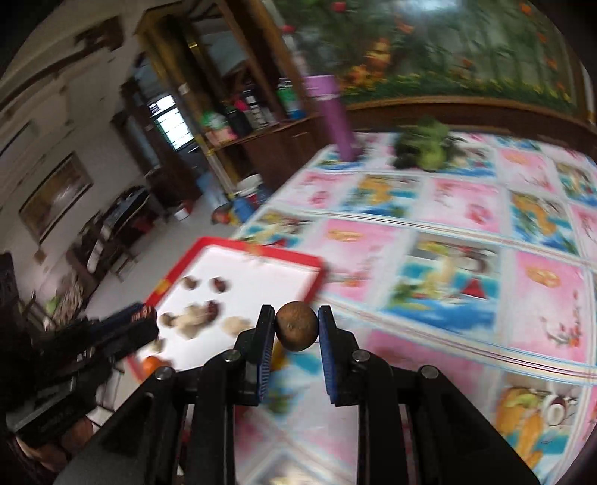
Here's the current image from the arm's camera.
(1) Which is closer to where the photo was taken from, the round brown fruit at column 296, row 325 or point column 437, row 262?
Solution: the round brown fruit at column 296, row 325
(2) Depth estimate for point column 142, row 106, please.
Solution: 233.4 centimetres
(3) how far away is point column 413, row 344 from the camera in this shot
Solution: 17.6 centimetres
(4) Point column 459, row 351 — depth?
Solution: 15.0 centimetres
